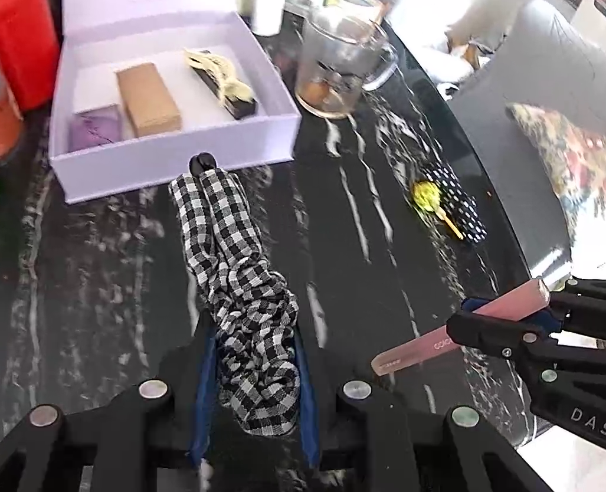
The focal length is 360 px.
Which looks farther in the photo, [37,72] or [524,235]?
[524,235]

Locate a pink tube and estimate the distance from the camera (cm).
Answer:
[420, 349], 21.0 cm

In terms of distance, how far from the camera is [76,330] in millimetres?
233

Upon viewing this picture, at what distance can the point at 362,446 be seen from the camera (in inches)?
2.73

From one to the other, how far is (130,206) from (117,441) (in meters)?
0.274

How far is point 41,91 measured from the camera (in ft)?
1.014

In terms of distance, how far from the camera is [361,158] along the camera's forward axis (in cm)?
38.1

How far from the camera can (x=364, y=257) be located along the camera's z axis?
0.323 metres

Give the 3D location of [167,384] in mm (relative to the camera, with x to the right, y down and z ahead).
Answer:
(-31, 34, 78)

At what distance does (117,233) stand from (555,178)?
0.529 metres

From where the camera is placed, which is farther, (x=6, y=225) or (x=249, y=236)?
(x=6, y=225)

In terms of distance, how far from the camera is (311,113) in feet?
1.312

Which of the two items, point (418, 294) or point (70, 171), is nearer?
point (70, 171)

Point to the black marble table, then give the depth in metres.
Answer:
[111, 276], 0.261 metres

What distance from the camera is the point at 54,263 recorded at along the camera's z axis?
9.91 inches

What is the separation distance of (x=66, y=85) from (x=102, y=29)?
95 millimetres

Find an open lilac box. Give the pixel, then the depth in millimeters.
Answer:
(170, 164), 298 millimeters

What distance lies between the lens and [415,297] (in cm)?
31.5

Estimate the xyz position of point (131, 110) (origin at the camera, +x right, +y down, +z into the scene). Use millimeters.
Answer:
(-157, -127, 294)

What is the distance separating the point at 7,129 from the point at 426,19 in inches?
87.45
